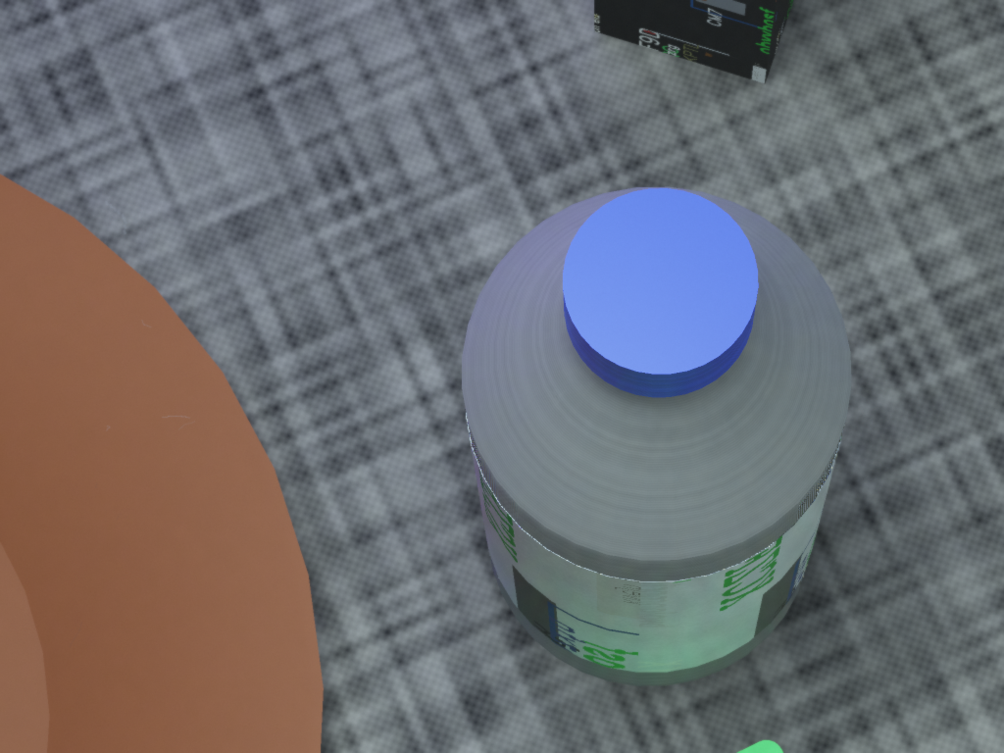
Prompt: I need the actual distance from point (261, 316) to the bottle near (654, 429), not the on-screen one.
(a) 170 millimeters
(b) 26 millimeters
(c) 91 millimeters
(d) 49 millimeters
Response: a

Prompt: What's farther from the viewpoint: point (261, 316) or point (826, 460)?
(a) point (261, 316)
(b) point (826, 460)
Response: a

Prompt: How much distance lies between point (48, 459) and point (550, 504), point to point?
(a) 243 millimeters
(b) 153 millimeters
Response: b

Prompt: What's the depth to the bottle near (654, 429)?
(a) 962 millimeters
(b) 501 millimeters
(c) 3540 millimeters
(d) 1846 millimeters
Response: b

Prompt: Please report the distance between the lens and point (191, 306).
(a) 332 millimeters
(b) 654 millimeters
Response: b

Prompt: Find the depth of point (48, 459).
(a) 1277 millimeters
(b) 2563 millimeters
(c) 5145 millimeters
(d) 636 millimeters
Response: d

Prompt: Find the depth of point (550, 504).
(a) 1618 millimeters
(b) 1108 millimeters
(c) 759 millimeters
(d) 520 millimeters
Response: d

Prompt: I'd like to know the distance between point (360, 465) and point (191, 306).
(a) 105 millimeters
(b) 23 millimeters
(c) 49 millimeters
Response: c

